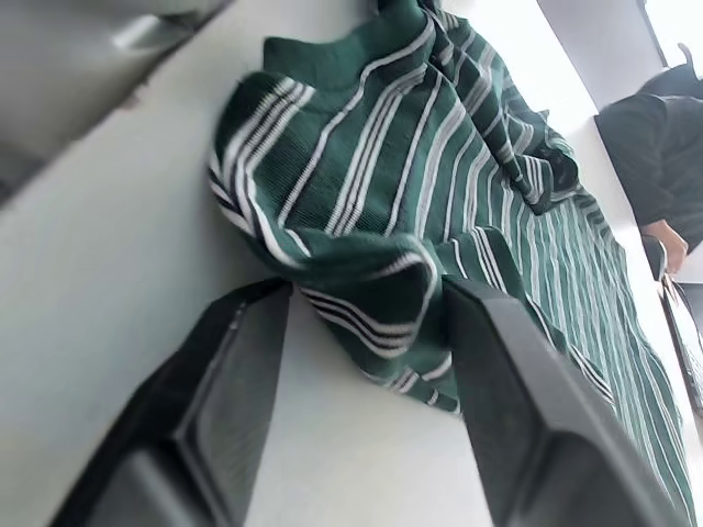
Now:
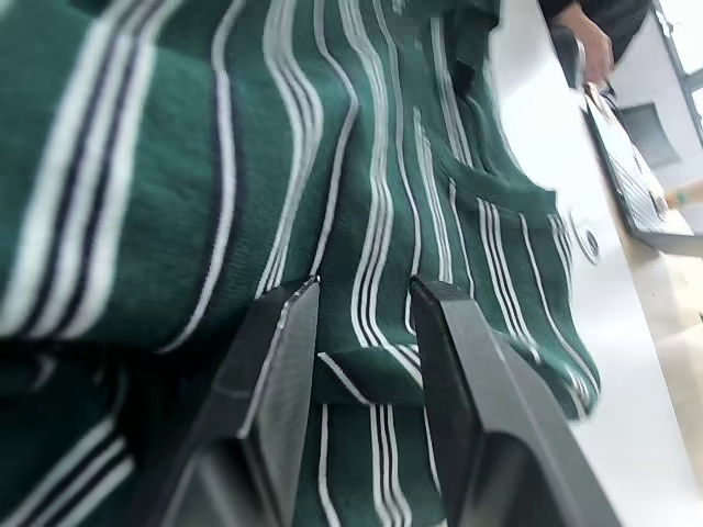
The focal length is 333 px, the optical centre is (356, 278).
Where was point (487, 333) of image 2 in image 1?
on the gripper
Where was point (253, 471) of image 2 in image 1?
on the gripper
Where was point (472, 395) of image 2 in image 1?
on the gripper
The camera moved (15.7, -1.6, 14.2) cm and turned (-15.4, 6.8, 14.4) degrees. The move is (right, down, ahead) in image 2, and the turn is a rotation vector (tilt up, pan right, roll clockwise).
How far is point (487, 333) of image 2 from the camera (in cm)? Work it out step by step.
In image 1: it moves with the camera, so can't triangulate
Depth ≈ 6.7 cm
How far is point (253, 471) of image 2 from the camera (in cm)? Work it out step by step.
In image 1: it moves with the camera, so can't triangulate
Depth ≈ 5.4 cm
